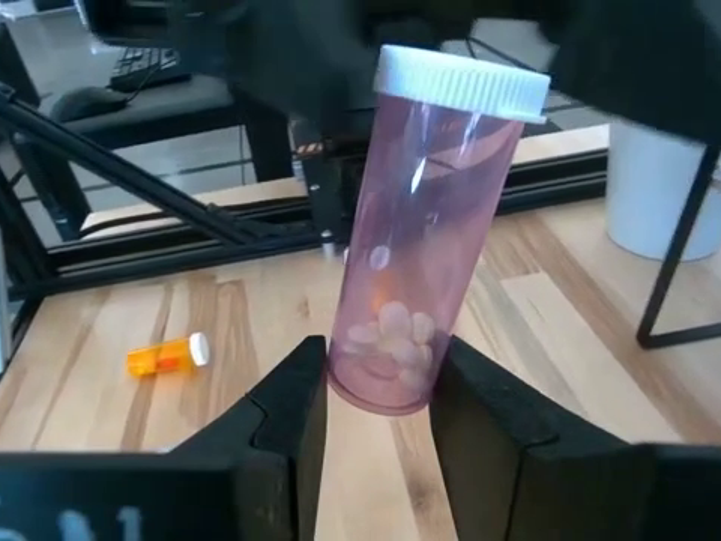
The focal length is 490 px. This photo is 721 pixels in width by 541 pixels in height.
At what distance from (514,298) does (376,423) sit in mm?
176

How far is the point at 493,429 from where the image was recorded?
0.236ft

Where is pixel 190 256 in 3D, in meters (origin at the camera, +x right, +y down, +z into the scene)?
(-0.182, -0.015, 0.508)

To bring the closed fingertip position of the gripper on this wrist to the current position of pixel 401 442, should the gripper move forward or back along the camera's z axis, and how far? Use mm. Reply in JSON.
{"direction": "forward", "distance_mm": 222}

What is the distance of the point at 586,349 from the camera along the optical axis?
38.4 centimetres

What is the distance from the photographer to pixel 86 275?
0.496 m

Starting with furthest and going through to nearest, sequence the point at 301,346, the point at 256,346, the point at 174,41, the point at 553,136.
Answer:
the point at 553,136 > the point at 256,346 > the point at 174,41 > the point at 301,346

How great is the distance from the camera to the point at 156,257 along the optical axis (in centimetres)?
50.6

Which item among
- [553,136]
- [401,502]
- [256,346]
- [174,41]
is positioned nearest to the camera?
[174,41]

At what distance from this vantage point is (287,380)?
7.9cm

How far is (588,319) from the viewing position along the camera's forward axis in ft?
1.346

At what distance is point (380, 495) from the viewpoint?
302mm

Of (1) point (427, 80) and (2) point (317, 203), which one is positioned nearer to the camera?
(1) point (427, 80)

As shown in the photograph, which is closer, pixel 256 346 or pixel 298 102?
pixel 298 102

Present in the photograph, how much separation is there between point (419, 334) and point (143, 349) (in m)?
0.365

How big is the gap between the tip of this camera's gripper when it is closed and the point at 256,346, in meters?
0.322

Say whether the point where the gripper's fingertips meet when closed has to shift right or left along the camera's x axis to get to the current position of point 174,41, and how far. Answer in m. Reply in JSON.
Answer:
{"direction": "left", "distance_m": 0.051}

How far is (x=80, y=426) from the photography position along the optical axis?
1.178 feet

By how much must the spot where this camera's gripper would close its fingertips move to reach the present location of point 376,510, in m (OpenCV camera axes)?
(0.006, 0.126, 0.185)

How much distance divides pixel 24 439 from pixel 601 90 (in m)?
0.427

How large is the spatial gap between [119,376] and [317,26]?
1.290ft

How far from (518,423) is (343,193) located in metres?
0.468

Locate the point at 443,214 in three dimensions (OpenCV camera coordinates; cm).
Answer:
(1.4, -1.0, 8.4)

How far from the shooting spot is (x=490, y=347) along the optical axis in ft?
1.289

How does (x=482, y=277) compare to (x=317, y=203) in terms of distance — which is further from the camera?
(x=317, y=203)

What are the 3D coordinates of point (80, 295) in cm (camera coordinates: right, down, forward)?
(-29.9, 2.6, 49.6)

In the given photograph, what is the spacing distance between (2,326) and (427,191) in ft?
1.609
